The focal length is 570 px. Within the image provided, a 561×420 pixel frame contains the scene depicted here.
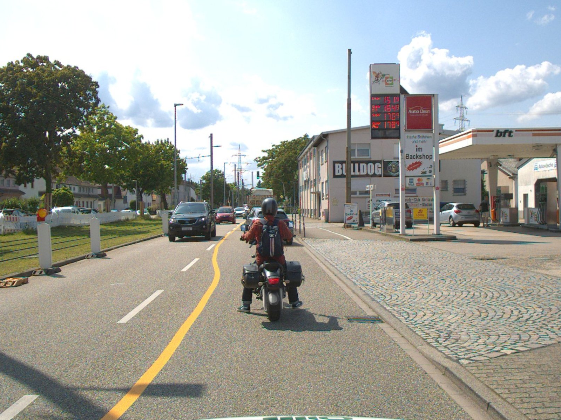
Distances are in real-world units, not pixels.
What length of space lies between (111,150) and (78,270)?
149ft

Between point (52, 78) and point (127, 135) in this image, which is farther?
point (127, 135)

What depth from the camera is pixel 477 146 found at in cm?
3009

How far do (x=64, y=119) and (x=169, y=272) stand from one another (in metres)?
29.8

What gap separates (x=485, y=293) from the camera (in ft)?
30.4

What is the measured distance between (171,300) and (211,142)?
201 feet

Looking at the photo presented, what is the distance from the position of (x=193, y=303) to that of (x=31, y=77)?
118 ft

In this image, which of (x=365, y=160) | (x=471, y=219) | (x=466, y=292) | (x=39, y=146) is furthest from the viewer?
(x=365, y=160)

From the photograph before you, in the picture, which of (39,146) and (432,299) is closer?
(432,299)

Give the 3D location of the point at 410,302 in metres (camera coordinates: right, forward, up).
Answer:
(2.04, 8.94, -1.40)

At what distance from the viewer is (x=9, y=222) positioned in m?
33.3

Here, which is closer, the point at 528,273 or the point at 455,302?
the point at 455,302

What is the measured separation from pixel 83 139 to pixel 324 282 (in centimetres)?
4730

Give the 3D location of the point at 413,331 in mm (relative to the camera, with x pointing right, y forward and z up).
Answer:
(1642, 7010, -1435)

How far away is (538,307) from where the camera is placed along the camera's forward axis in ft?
26.0

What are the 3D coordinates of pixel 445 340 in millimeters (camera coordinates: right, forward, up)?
(1890, 6522, -1429)

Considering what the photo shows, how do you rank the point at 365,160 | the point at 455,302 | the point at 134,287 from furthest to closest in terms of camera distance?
the point at 365,160
the point at 134,287
the point at 455,302

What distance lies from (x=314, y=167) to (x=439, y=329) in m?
56.6

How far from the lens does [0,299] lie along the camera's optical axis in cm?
1008

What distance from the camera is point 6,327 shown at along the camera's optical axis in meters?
7.54

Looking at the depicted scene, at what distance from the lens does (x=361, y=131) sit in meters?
49.5

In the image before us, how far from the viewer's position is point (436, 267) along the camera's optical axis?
13.2 meters

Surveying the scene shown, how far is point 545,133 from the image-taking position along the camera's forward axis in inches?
1116
